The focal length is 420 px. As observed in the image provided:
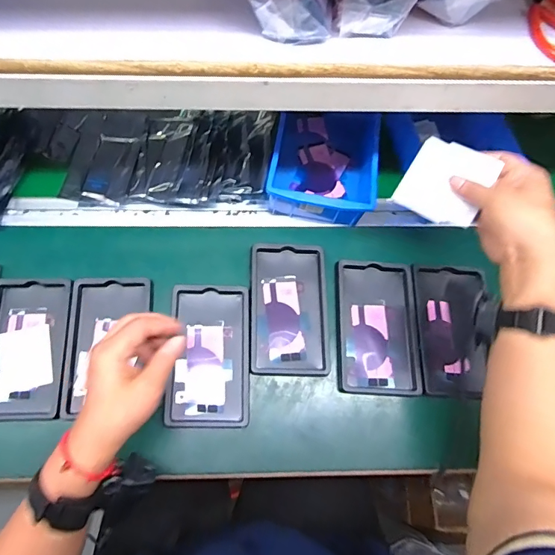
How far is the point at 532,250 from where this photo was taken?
0.39 m

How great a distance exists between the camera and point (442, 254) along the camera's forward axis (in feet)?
2.00

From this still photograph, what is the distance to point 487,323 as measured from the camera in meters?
0.40

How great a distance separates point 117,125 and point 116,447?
1.420 ft

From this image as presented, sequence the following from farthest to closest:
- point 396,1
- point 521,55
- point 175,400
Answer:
point 175,400 > point 521,55 > point 396,1

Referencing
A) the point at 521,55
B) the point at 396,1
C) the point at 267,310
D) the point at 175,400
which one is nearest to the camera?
the point at 396,1

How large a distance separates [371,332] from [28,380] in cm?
40.5

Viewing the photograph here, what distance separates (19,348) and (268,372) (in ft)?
0.95

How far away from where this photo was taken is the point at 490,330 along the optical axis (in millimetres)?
403

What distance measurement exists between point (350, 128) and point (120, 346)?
443 millimetres

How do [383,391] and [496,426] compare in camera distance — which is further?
[383,391]

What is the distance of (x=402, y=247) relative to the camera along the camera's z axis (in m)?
0.62

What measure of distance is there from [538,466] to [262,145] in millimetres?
454

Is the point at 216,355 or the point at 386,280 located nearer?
the point at 216,355

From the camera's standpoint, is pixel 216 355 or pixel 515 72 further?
pixel 216 355

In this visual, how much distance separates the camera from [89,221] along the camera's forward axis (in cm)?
53.4

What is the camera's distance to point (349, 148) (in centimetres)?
60.4

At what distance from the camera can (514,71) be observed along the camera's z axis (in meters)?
0.39

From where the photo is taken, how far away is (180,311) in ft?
1.63

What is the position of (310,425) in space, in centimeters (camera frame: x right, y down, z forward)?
(3.5, 16.6, 48.4)

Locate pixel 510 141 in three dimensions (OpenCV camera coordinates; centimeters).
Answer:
(30.9, -18.3, 58.6)

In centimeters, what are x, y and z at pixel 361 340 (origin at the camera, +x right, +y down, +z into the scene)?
(10.0, 7.6, 52.1)

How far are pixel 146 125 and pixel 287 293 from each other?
11.75 inches
